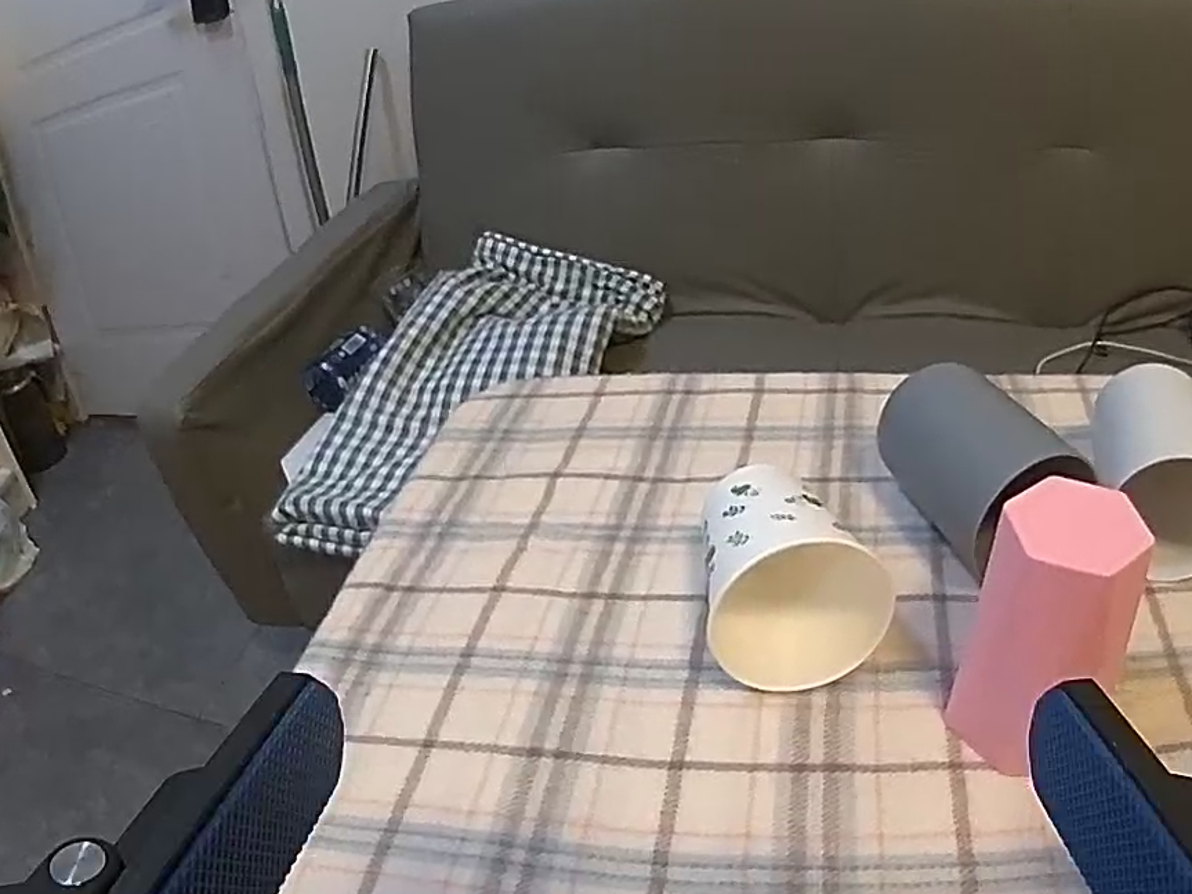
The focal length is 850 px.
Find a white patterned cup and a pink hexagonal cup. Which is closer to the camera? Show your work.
White patterned cup: at (792, 594), depth ≈ 33.2 cm
Pink hexagonal cup: at (1054, 618), depth ≈ 24.7 cm
Depths: 24.7 < 33.2
Answer: pink hexagonal cup
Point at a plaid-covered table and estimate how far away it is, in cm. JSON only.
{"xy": [575, 782], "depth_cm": 29.6}
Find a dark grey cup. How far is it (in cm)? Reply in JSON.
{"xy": [956, 456], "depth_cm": 36.1}
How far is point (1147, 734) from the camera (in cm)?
28.5
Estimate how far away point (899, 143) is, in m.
0.985
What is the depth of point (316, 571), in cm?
79.8
